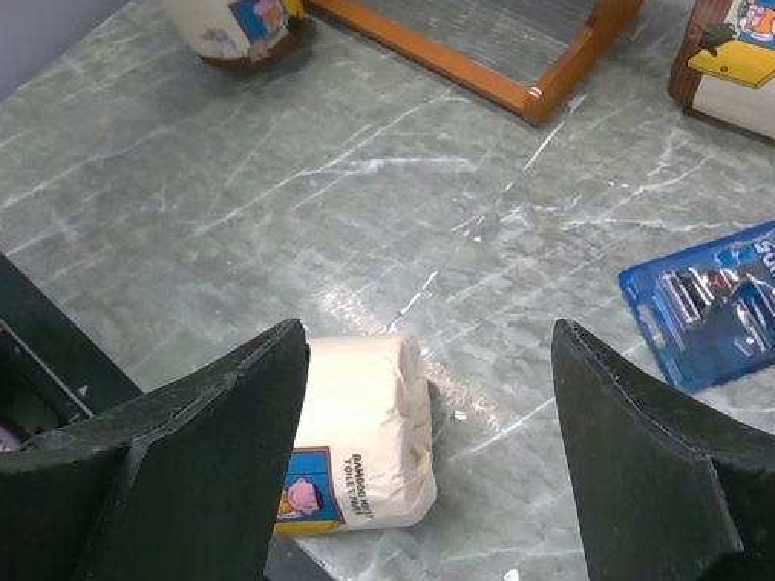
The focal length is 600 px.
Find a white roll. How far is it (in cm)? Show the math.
Position in the image: (360, 474)
Opposite edges: (346, 337), (357, 528)
Size in pixels = sqrt((357 - 346)^2 + (528 - 337)^2) = 191 px
Actual size: about 10.8 cm
Depth = focal length * actual size / size in pixels = 600 * 10.8 / 191 = 33.9 cm
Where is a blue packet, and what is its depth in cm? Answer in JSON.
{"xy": [728, 308], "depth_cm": 43.2}
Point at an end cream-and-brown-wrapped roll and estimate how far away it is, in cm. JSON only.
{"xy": [771, 34], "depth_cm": 42.8}
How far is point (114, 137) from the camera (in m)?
0.587
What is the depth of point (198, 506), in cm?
8.8
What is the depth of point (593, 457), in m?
0.106
